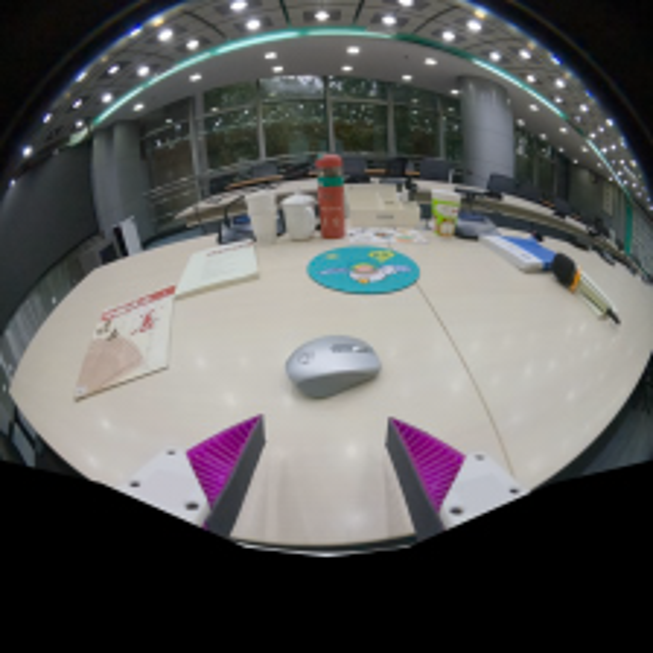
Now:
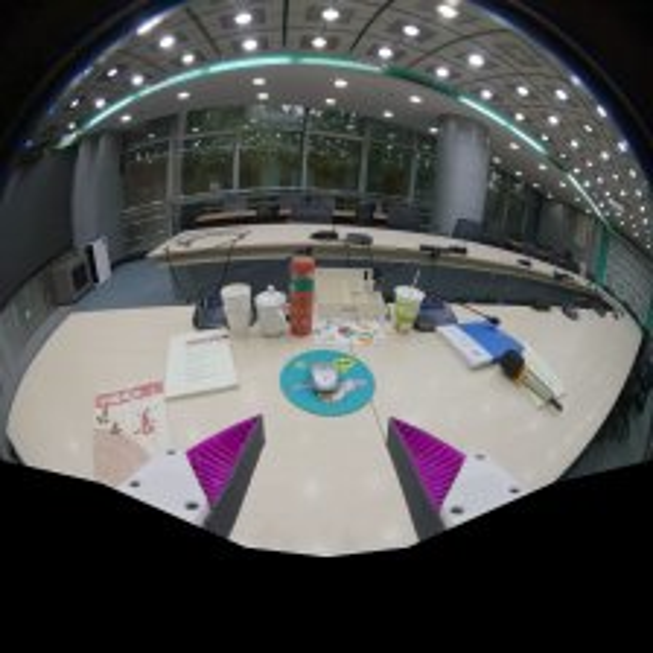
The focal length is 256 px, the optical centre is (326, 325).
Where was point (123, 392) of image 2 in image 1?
[132, 303]
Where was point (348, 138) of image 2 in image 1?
[371, 103]
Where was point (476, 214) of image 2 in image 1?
[508, 170]
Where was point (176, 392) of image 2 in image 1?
[188, 288]
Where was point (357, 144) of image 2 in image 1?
[381, 109]
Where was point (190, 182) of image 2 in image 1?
[217, 160]
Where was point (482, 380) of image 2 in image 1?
[534, 282]
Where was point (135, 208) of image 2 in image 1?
[162, 187]
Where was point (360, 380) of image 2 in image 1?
[401, 266]
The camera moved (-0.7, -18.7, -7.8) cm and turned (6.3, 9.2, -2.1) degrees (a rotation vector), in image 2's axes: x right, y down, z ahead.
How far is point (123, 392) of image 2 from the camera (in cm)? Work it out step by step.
Match in image 1: (132, 303)
Lens distortion: too large to triangulate
Estimated depth ~ 45.7 cm
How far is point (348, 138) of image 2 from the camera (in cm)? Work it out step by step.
Match in image 1: (371, 103)
Lens distortion: too large to triangulate
Estimated depth ~ 428.3 cm
